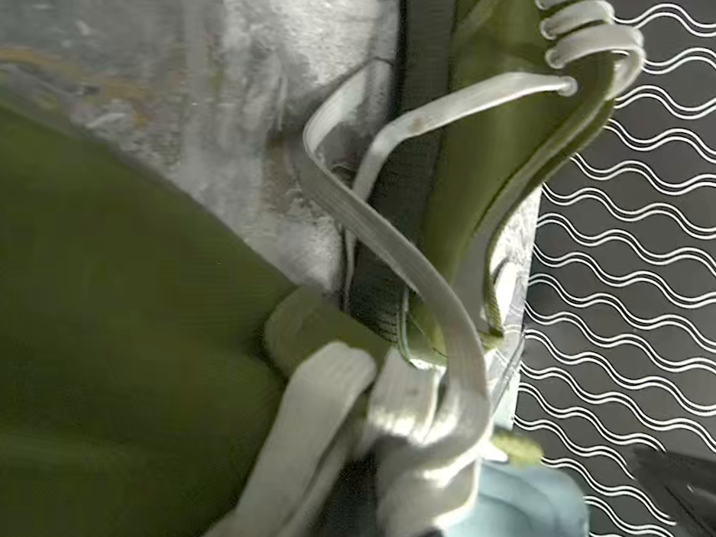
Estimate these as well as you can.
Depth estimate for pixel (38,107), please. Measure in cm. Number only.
10.7

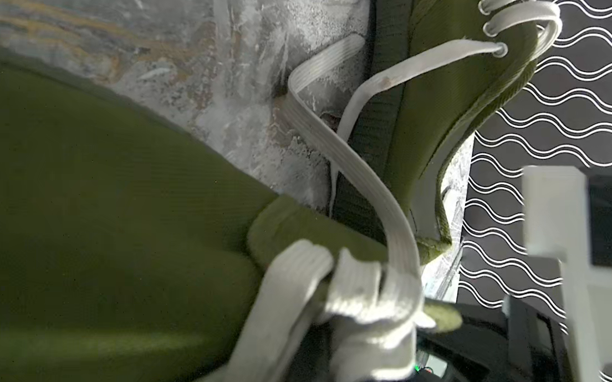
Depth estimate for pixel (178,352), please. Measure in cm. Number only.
10.0

